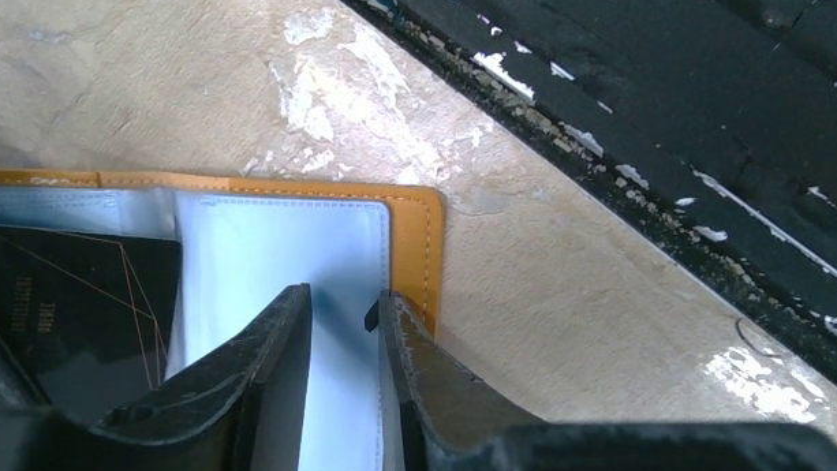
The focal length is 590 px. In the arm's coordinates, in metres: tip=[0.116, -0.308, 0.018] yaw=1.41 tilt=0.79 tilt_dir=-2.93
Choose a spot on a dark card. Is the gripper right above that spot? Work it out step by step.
Dark card: pixel (74, 290)
Spot straight below the gripper: (354, 298)
Offset right in the image ≈ -0.070 m
Offset up in the image ≈ 0.002 m
Image right, in the arm's axes = (cos(yaw), sin(yaw)) = (cos(1.41), sin(1.41)) = (0.160, 0.987)
Image up, in the arm's axes = (-sin(yaw), cos(yaw)) = (-0.987, 0.160)
Move = offset right × image right + offset up × image up = -0.070 × (0.160, 0.987) + 0.002 × (-0.987, 0.160) = (-0.013, -0.069) m
Target = tip + move = (0.116, -0.308) + (-0.013, -0.069) = (0.103, -0.377) m
Distance to move = √((-0.013)² + (-0.069)²) = 0.070 m
Lined up (within 0.02 m)? 0.070 ≥ 0.02, so no
